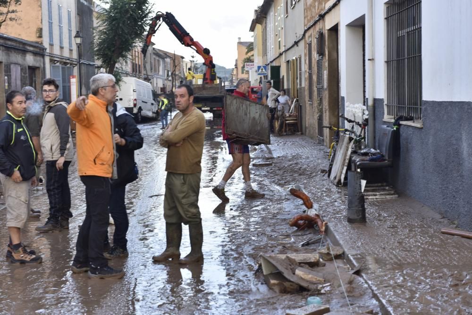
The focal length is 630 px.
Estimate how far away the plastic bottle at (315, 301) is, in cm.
469.1
